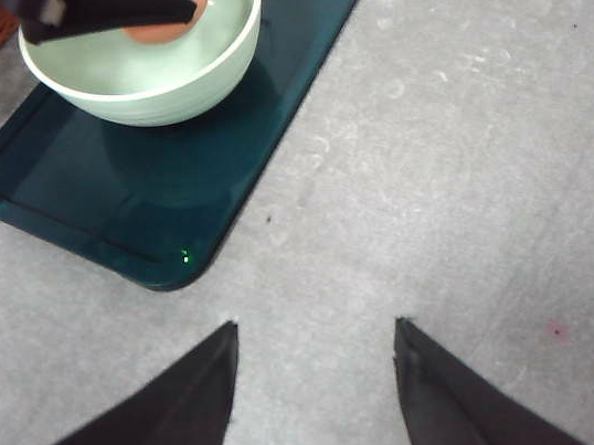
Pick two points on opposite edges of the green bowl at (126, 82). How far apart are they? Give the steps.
Actual size ≈ 11.0 cm
Edge pixels: (60, 94), (260, 9)
Size in the image = √((260 - 60)² + (94 - 9)²) = 217 px
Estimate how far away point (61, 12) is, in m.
0.214
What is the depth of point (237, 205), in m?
0.281
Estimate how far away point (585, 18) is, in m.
0.330
